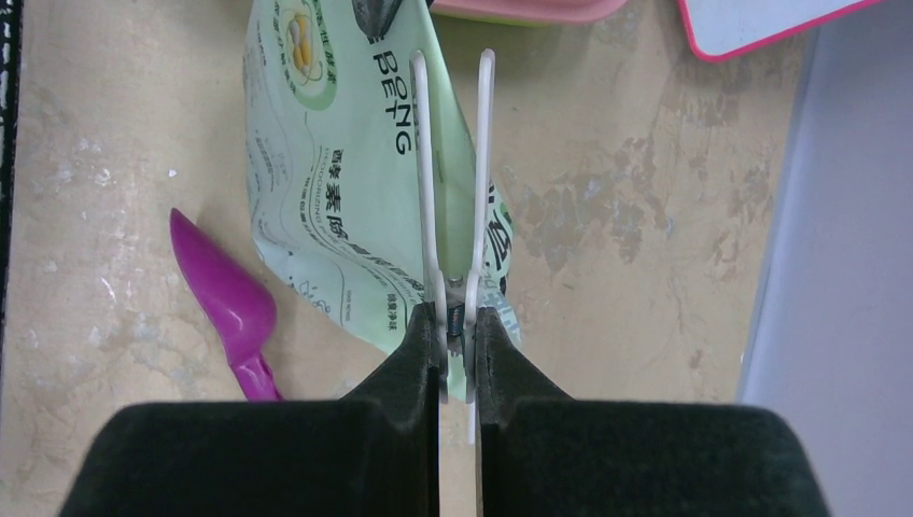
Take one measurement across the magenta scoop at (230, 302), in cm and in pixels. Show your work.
Real size ~ 4.1 cm
Opposite edges: (207, 314), (262, 286)
Size in the image = sqrt((262 - 207)**2 + (314 - 286)**2) = 62 px
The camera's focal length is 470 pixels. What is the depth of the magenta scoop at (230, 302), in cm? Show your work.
Depth = focal length * real size / size in the image = 470 * 4.1 / 62 = 31.1 cm
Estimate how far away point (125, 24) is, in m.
0.33
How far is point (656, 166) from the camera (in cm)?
47.9
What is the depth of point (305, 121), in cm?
19.6
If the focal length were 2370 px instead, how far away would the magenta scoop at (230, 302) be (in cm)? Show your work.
Depth = focal length * real size / size in the image = 2370 * 4.1 / 62 = 156.7 cm
